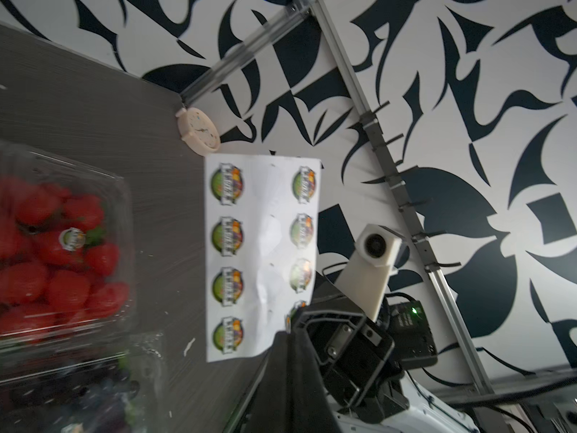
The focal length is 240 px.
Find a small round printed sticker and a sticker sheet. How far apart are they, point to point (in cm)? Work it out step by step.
Small round printed sticker: at (228, 334), depth: about 14.8 cm
Sticker sheet: at (261, 191), depth: about 14.6 cm
Difference across the image: about 8.4 cm
Depth difference = 14.8 - 14.6 = 0.2 cm
Distance = sqrt(difference across the image^2 + depth difference^2) = sqrt(8.4^2 + 0.2^2) = 8.4 cm
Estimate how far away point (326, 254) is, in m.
0.70
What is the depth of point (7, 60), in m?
0.35
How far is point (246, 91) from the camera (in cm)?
72.1
